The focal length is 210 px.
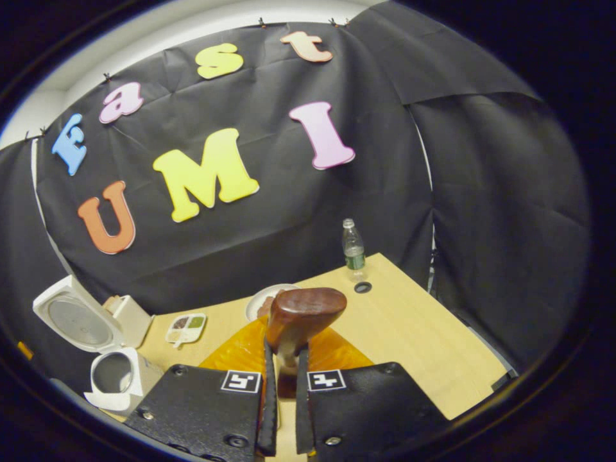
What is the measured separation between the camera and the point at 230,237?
73.1 centimetres

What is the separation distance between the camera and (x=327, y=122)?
713 millimetres

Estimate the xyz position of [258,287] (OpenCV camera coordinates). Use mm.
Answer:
(-196, 260, 794)

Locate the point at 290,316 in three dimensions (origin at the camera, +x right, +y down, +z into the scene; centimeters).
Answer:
(-0.5, 3.5, 6.9)

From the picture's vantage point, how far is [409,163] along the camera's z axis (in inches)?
31.79

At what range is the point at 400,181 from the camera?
817mm

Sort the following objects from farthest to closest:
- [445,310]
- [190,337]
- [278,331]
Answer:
[190,337], [445,310], [278,331]

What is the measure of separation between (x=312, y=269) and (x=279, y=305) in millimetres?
771

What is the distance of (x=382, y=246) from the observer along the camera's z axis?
2.847 ft

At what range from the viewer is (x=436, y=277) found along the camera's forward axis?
0.982m

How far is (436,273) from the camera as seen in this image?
96.9cm

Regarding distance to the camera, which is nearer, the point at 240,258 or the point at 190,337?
the point at 190,337

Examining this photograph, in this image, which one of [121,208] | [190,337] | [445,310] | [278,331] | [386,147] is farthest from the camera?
[386,147]

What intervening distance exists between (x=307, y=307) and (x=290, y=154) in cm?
73.9

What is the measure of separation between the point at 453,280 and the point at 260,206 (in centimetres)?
100.9

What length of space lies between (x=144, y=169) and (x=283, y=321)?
2.848ft

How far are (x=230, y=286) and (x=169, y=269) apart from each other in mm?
273

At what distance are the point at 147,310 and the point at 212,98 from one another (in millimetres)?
1110

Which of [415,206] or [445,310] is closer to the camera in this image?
[445,310]

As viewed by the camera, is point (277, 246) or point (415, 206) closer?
point (277, 246)

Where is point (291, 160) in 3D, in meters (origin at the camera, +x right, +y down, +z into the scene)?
(-0.055, -0.298, 0.723)

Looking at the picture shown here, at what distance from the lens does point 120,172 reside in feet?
1.753

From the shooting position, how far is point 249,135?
67.9 cm
